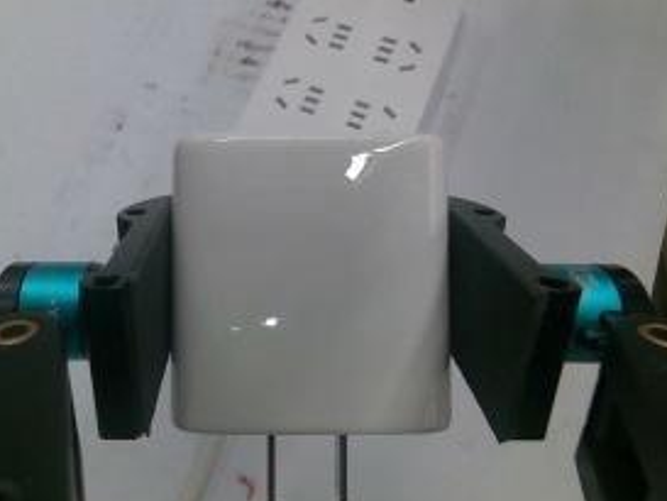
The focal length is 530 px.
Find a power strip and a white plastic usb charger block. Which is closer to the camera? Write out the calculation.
Power strip: at (353, 72), depth: about 27.8 cm
White plastic usb charger block: at (311, 355), depth: about 9.0 cm
Comparison: 9.0 < 27.8
Closer: white plastic usb charger block
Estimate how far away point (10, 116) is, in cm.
32.1
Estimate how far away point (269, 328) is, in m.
0.090
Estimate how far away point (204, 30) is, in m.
0.330
